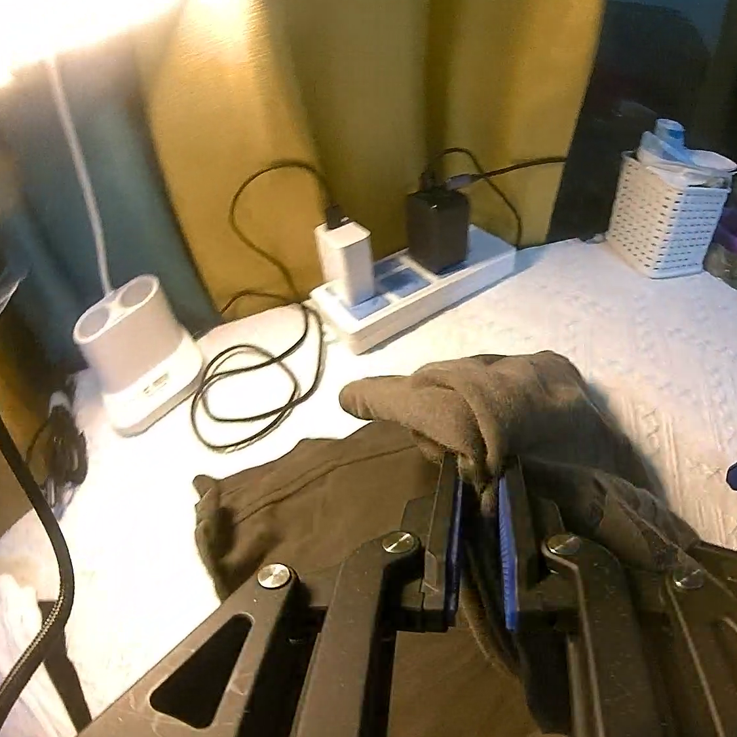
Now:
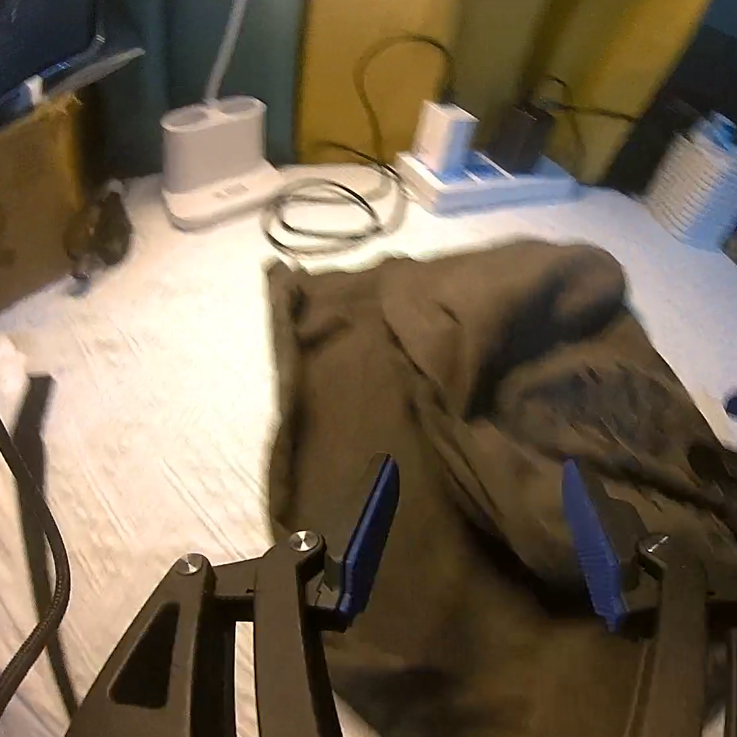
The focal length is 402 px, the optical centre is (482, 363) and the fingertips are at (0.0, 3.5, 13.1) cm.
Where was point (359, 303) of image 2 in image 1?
[283, 507]
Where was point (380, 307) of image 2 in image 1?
[305, 506]
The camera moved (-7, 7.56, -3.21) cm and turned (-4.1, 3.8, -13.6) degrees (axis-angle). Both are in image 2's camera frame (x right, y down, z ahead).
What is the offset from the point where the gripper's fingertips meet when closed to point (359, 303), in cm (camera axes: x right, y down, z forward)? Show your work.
Same point in image 1: (283, 507)
Lens distortion: too large to triangulate
Depth ≈ 23.2 cm
Right of the camera ≈ -7.4 cm
Down from the camera ≈ -3.6 cm
Offset = (right, down, depth) - fingertips = (-7.4, -3.6, 23.2) - (0.0, 3.5, 13.1) = (-7.4, -7.1, 10.1) cm
If I closed now, would that point be between the fingertips? no
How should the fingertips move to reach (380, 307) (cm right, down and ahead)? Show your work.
Same point in image 1: (305, 506)
Lens distortion: too large to triangulate
Depth ≈ 23.2 cm
Right of the camera = (x - centre x) · depth / focal length = (380 - 482) · 23.2 / 402 = -5.9 cm
Down from the camera = (y - centre y) · depth / focal length = (307 - 363) · 23.2 / 402 = -3.2 cm
Offset = (right, down, depth) - fingertips = (-5.9, -3.2, 23.2) - (0.0, 3.5, 13.1) = (-5.9, -6.7, 10.1) cm
If I closed now, would that point be between the fingertips? no
